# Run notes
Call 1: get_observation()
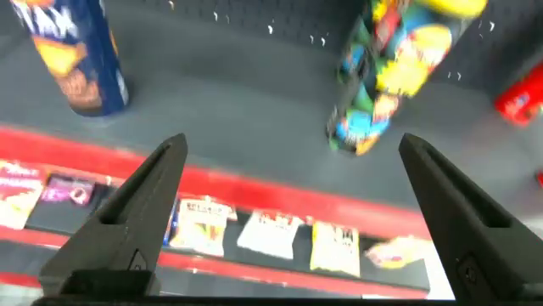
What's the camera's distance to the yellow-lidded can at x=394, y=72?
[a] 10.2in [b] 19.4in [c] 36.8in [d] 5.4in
[a]
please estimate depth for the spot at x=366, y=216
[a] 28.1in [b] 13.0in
[b]
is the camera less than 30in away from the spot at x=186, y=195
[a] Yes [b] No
[a]
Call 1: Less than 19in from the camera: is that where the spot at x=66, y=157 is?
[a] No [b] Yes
[b]
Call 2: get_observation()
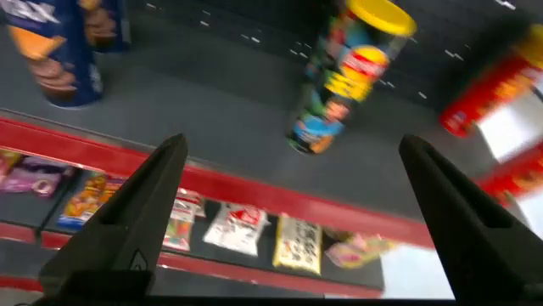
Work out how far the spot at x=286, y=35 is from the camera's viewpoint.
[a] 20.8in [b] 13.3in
[a]
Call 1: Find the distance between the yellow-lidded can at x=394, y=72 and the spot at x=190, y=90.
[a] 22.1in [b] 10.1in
[b]
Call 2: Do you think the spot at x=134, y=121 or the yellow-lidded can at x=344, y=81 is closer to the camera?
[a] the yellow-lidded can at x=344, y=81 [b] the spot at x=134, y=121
[a]
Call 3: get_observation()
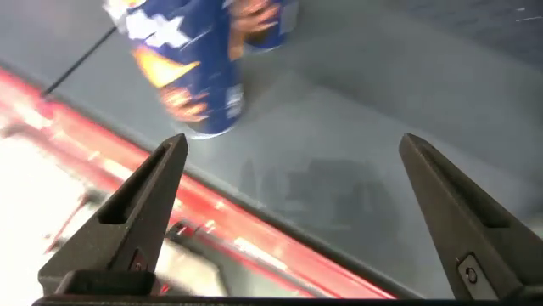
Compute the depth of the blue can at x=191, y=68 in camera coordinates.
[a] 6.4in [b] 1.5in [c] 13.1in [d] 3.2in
[a]
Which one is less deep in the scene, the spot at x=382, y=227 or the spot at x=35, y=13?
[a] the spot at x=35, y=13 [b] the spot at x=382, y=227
[b]
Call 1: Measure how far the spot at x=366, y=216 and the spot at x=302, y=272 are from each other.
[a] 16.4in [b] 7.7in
[a]
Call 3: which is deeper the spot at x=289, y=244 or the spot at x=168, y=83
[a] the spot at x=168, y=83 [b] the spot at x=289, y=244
[b]
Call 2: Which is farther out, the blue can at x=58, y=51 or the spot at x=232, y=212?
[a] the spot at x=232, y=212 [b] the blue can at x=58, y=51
[a]
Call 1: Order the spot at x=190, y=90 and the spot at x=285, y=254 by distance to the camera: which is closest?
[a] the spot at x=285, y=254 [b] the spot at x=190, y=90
[b]
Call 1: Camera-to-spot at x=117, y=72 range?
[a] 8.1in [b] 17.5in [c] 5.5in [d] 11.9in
[d]
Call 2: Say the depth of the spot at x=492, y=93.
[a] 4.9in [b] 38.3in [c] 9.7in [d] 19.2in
[d]
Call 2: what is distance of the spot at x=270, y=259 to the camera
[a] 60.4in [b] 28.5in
[b]
